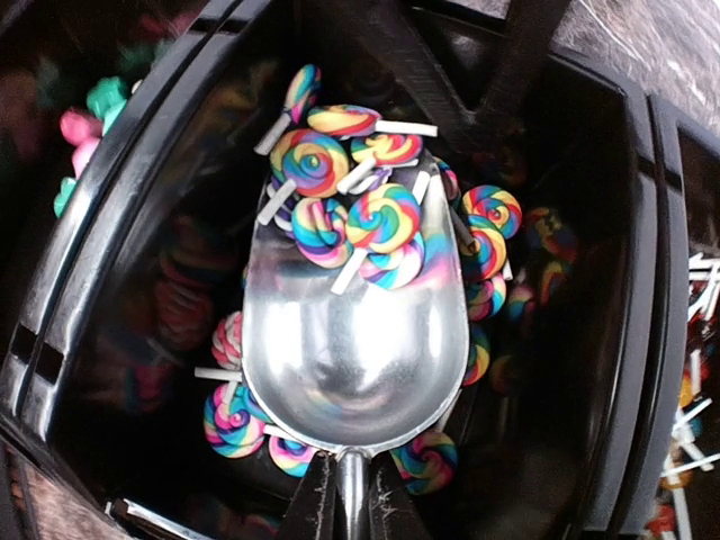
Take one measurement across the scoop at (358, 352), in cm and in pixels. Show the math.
Real size ≈ 5.6 cm
Opposite edges: (245, 378), (467, 329)
Size in pixels = √((467 - 245)² + (378 - 329)²) = 227 px
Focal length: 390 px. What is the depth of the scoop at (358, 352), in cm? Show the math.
Depth = focal length · real size / size in pixels = 390 · 5.6 / 227 = 9.6 cm
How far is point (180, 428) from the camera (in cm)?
12.2
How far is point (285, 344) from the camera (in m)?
0.101
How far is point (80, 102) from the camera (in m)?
0.154
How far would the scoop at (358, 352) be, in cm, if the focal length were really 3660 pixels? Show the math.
Depth = focal length · real size / size in pixels = 3660 · 5.6 / 227 = 90.3 cm
